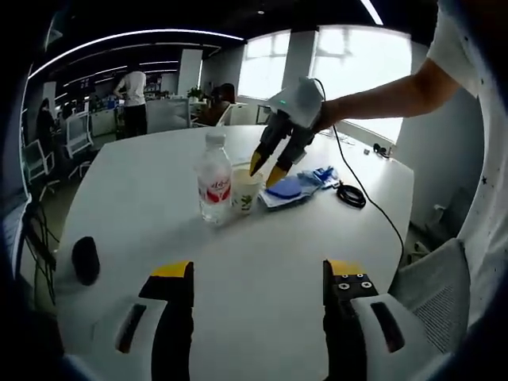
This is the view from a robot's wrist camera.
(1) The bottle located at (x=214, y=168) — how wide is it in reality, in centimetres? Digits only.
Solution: 5.8
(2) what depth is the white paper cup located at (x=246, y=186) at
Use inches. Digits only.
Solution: 12.8
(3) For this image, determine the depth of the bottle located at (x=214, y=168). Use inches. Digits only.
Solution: 10.3
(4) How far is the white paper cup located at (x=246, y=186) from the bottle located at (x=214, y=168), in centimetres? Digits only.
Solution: 8.4
